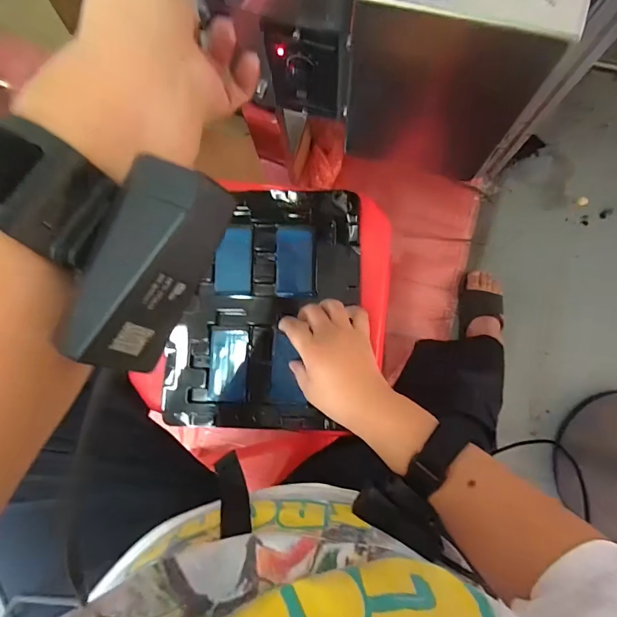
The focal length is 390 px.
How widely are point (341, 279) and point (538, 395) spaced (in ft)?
2.384

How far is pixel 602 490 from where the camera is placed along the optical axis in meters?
0.900

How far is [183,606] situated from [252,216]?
1.228 feet

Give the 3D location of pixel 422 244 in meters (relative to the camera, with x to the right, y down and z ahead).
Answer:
(0.273, -0.153, 0.944)

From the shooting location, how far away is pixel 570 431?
0.903 m

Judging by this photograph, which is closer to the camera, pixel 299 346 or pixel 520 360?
pixel 299 346

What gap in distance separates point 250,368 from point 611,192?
1.033 m

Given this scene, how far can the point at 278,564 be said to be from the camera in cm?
23.8

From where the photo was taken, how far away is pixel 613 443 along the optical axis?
0.873 m

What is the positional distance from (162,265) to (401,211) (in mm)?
931

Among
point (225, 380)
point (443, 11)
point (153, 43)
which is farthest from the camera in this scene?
point (225, 380)

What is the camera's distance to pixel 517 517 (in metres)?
0.288

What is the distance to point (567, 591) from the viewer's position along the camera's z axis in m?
0.232

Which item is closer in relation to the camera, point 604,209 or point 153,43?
point 153,43

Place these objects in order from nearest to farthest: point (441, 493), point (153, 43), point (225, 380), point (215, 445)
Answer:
point (153, 43) → point (441, 493) → point (225, 380) → point (215, 445)

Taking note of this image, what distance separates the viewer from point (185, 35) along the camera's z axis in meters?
0.161

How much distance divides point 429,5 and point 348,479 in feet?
1.354

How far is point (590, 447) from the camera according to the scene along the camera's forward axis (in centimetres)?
88.9

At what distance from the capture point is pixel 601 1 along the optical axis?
514 millimetres

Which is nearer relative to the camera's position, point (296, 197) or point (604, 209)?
point (296, 197)

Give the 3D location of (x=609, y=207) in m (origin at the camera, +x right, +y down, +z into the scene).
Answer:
(0.750, -0.252, 0.981)

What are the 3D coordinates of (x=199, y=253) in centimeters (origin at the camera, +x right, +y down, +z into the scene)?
(-3.5, -1.8, 12.8)

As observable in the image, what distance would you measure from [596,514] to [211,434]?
0.910 metres
